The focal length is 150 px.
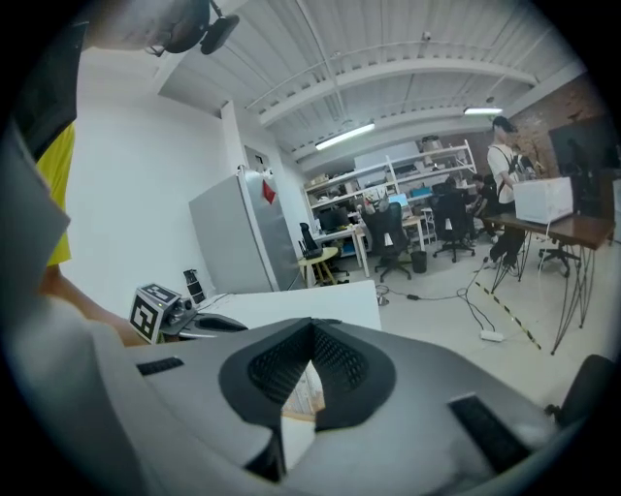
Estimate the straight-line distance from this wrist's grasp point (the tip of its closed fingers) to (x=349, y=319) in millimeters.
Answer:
375

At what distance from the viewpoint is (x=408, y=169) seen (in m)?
3.515

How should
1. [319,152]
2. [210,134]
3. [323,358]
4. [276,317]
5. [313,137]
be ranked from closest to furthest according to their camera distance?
[323,358] → [276,317] → [210,134] → [313,137] → [319,152]

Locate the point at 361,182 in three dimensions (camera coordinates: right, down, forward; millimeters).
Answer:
(1444, -1825, 4012)

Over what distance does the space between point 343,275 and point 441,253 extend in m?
1.788

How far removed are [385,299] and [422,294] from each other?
0.448 m

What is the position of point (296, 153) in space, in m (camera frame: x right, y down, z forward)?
(-0.391, -2.238, 3.256)

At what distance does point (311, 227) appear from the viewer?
11.063ft

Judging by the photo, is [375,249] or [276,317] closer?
[276,317]

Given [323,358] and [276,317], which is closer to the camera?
[323,358]

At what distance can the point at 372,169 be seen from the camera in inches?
108.56

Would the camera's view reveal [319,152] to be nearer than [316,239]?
No

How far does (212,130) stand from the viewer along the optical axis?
126.6cm

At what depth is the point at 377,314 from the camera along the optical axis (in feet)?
1.289

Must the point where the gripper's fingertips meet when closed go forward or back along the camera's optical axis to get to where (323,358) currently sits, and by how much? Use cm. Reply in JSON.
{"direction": "back", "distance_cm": 2.9}

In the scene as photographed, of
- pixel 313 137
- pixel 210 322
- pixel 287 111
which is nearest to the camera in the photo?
pixel 210 322

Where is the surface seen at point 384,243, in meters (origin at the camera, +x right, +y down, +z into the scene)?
(0.966, -0.011, 1.843)

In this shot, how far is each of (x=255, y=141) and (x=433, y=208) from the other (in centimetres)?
270.1

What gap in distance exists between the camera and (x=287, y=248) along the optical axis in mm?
1211

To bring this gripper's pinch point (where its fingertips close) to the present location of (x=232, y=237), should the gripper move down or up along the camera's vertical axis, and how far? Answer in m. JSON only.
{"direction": "up", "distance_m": 0.096}

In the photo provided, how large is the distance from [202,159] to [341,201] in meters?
2.877

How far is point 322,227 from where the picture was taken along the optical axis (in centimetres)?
310.8

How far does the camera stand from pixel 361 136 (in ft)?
9.894

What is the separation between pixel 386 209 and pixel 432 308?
3.911 feet

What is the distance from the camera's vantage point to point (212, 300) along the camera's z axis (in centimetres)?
83.9

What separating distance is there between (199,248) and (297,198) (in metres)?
2.308

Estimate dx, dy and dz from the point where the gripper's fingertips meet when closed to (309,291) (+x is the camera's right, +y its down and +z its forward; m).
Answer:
(-0.008, 0.165, 0.557)
